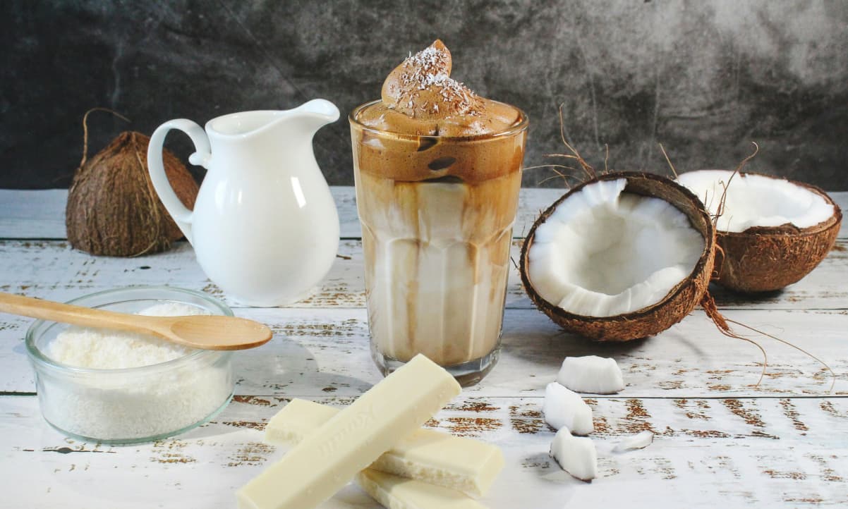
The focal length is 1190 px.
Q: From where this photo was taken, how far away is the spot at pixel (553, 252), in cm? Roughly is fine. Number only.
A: 62
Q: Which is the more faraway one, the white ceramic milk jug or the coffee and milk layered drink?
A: white ceramic milk jug
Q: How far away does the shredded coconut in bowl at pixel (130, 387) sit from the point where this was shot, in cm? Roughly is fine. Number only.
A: 52
